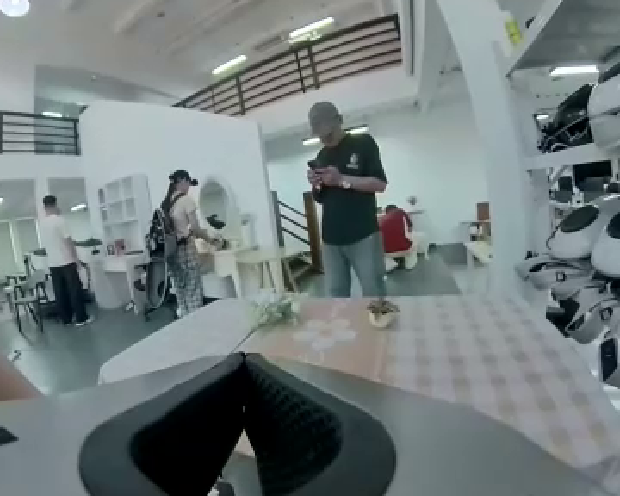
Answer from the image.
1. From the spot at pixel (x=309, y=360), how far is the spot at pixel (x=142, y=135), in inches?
approx. 149.0 in
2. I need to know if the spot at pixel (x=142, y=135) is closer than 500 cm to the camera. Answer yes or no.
yes
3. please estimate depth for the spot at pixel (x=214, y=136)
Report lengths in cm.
approx. 262.7 cm
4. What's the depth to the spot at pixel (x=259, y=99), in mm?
approx. 4065 mm
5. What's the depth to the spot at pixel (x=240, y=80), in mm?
approx. 4012 mm
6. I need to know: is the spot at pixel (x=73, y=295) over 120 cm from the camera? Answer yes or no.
yes
